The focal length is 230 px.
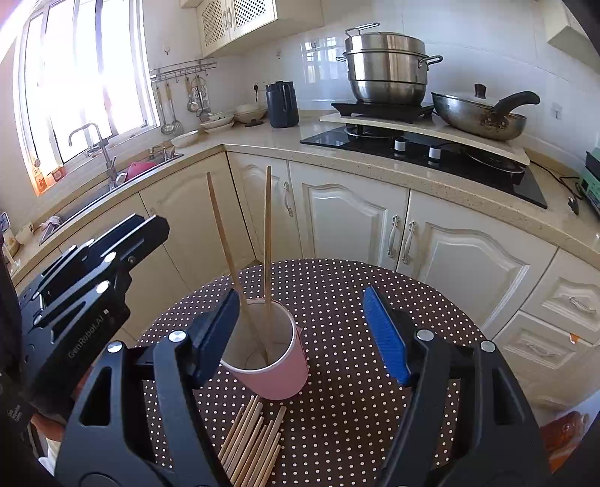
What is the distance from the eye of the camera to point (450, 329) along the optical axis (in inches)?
10.26

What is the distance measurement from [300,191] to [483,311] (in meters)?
0.705

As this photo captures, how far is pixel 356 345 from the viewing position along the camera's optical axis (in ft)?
0.905

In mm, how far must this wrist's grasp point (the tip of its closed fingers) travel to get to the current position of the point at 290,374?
123

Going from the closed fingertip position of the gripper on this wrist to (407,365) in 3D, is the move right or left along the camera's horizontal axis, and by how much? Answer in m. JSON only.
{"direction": "right", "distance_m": 0.036}

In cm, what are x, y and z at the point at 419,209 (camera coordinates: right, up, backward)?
(28.4, 5.0, -50.4)

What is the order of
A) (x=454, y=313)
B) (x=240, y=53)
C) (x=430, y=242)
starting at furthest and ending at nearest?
(x=240, y=53)
(x=430, y=242)
(x=454, y=313)

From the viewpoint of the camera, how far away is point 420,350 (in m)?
0.068

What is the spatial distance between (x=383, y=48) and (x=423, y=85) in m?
0.177

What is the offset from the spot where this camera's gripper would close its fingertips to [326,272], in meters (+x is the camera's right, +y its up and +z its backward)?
(0.043, -0.036, -0.263)

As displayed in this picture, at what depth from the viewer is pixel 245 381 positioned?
0.603 ft

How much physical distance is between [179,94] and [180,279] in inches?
44.51

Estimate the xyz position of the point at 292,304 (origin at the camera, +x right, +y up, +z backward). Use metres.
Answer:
(-0.013, -0.114, -0.346)

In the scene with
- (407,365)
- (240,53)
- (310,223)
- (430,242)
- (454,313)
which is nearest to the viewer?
(407,365)

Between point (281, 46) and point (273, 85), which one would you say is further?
point (281, 46)

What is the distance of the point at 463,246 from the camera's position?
1.504 ft

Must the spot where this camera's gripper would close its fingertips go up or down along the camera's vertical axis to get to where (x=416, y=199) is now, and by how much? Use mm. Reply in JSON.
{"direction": "up", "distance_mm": 109}

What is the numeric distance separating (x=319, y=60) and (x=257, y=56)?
0.517 m

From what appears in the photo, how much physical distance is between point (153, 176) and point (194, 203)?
0.235m

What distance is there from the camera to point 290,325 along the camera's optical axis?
8.14 inches

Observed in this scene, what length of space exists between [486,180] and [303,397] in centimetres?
58.5

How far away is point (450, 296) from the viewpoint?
0.548 m

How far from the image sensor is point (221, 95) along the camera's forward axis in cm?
135.3

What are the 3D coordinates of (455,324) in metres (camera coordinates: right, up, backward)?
(0.227, -0.139, -0.265)

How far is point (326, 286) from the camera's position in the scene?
0.369 meters

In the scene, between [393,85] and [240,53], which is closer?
[393,85]

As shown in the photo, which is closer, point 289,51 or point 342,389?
point 342,389
